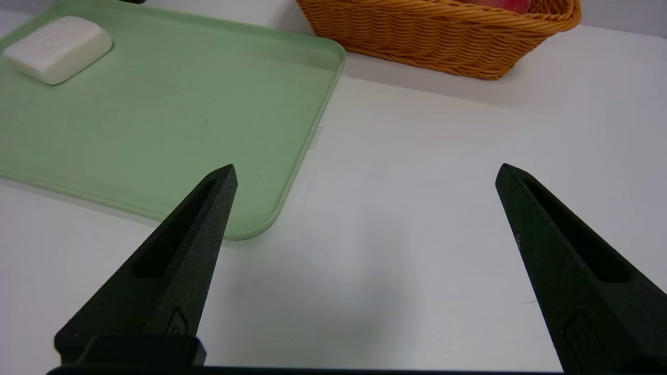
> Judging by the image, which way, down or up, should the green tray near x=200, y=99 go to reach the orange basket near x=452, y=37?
up
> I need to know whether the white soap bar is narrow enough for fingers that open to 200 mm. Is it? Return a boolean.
true
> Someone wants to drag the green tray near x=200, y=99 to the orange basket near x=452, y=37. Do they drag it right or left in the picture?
right
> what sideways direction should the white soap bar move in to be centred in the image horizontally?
right
